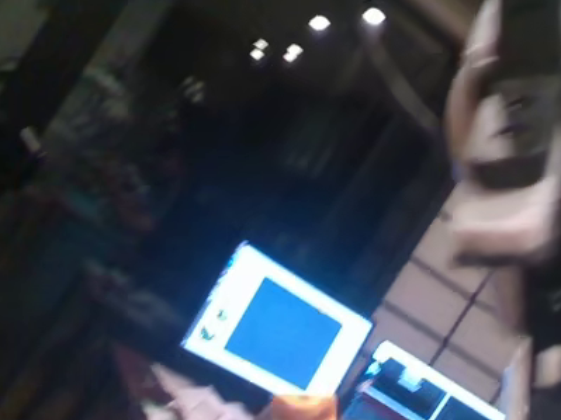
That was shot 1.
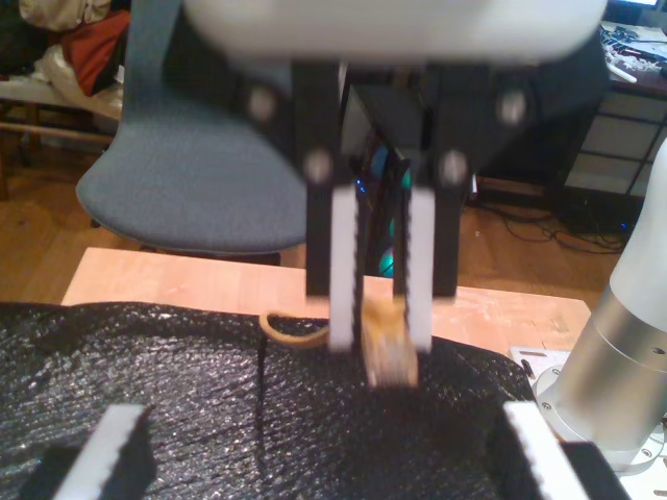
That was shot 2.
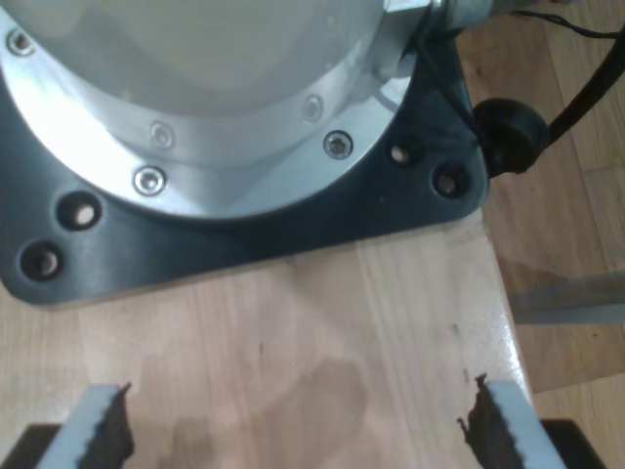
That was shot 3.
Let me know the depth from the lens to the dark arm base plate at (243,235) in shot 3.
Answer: ~0.6 feet
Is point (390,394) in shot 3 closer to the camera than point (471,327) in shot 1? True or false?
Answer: true
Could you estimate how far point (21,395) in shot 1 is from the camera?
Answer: ~8.1 feet
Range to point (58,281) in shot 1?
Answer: ~9.0 feet
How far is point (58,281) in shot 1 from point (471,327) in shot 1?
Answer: ~4.3 feet
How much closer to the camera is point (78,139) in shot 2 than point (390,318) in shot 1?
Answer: 2.0 feet
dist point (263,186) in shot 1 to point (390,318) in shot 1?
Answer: ~2.1 feet
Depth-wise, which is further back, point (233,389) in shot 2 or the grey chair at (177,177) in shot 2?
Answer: the grey chair at (177,177) in shot 2
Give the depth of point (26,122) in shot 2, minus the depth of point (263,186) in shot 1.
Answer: -2.7 feet
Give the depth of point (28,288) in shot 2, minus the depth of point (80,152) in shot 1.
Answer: -3.5 feet
